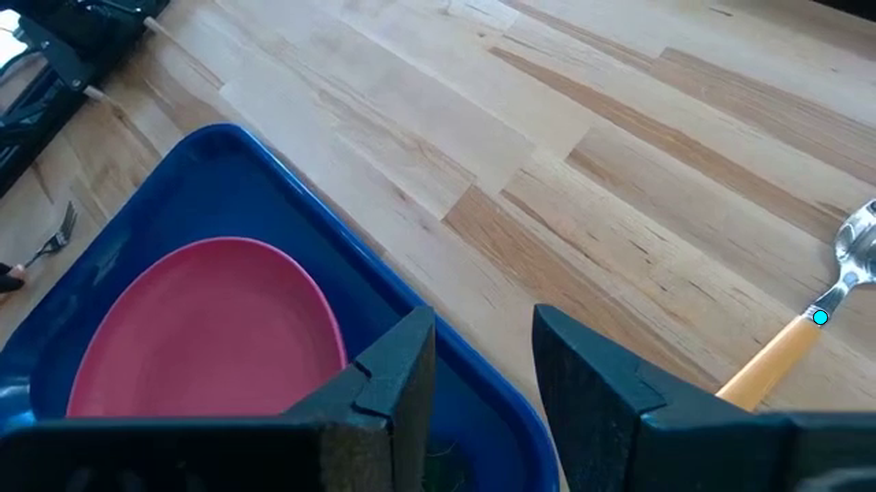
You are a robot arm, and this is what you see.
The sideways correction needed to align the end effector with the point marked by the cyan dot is 7.9 in to the right.
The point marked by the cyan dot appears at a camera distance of 9.8 in.
